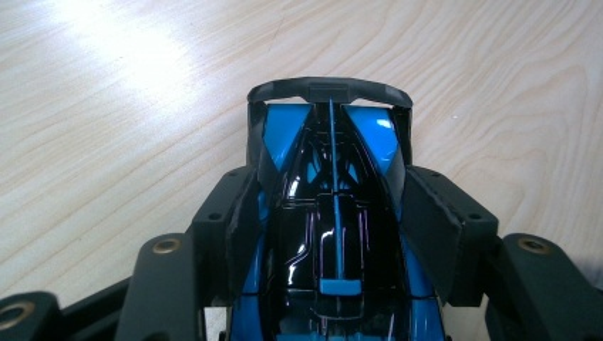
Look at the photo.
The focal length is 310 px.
closest between pixel (569,139) and pixel (208,30) = pixel (569,139)
dist pixel (569,139) to pixel (113,77) (cm) = 26
depth reading for pixel (367,169) (cm) = 10
closer one (pixel (195,141), pixel (167,30)) = pixel (195,141)
